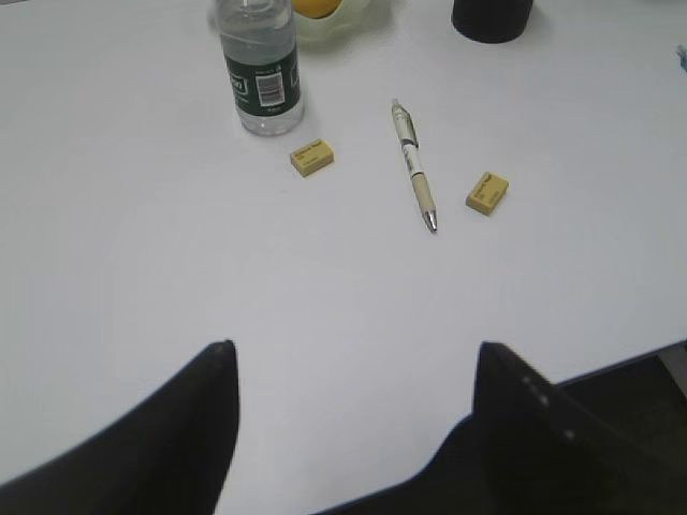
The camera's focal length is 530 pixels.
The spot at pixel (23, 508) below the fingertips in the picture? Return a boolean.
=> true
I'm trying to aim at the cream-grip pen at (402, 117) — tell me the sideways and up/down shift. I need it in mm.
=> 47 mm to the right, 4 mm up
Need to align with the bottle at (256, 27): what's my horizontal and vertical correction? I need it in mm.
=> 68 mm to the left, 77 mm up
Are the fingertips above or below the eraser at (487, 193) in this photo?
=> below
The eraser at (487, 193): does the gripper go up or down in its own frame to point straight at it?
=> down
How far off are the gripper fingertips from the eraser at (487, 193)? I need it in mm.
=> 322 mm
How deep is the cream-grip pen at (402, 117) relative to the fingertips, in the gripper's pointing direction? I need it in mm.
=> 374 mm
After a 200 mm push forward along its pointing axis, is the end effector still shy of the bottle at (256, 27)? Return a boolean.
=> true
